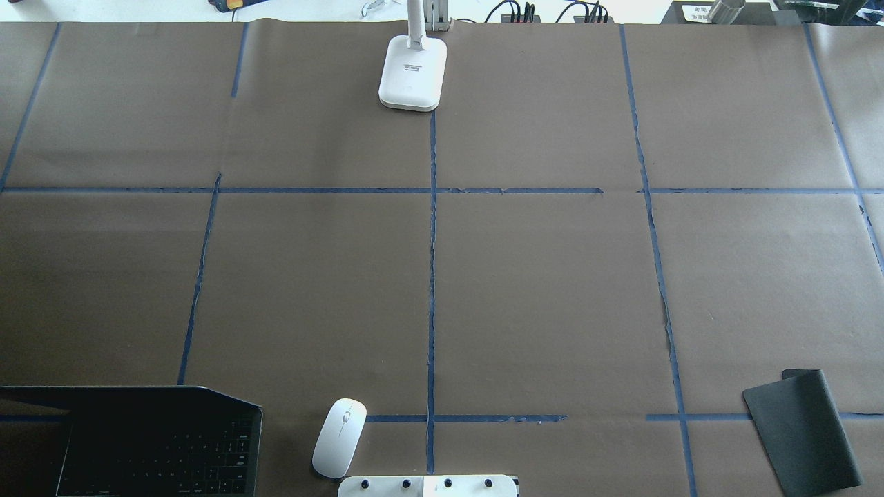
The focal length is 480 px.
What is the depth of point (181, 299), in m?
0.82
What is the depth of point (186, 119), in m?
0.95
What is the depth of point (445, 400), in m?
0.76
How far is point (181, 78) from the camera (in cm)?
98.3
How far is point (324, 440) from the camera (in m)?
0.72
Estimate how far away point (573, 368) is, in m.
0.79
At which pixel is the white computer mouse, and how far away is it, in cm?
(344, 423), 73.2 cm
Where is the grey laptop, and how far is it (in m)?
(123, 441), 0.731 m
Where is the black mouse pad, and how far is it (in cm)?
(800, 429), 75.8 cm
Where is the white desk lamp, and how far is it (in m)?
(411, 79), 0.963 m
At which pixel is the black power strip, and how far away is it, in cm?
(596, 17), 112.1 cm
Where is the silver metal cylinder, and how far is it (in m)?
(724, 12), 1.076 m
